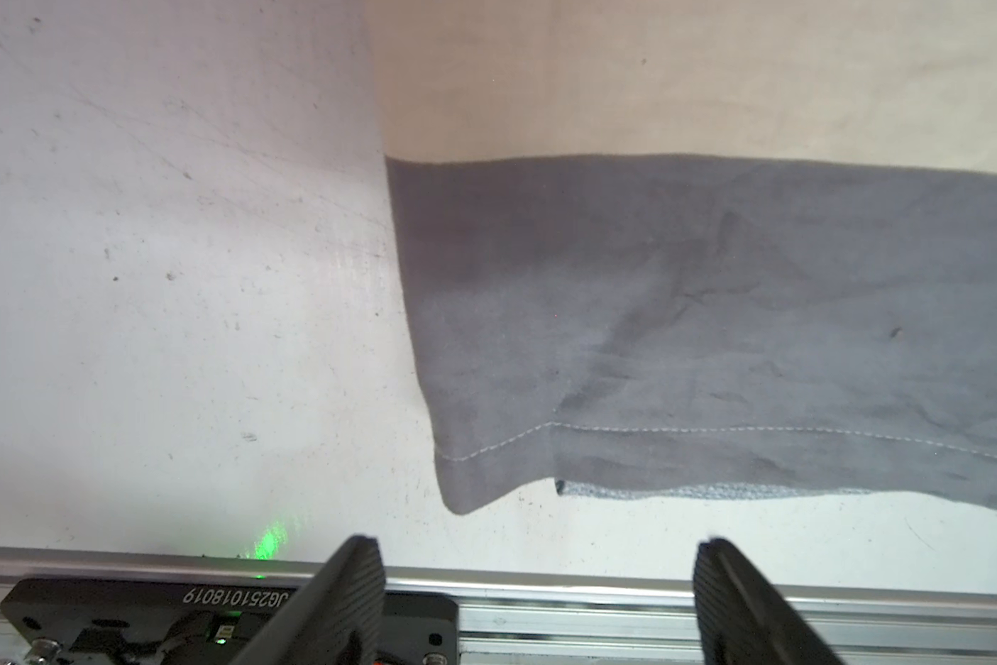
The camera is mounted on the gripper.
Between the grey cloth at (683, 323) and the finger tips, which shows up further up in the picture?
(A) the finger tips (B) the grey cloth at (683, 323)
B

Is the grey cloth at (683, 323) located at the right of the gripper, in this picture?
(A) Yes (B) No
A

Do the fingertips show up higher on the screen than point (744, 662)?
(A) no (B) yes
B

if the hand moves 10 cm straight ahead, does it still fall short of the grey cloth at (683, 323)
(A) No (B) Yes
A

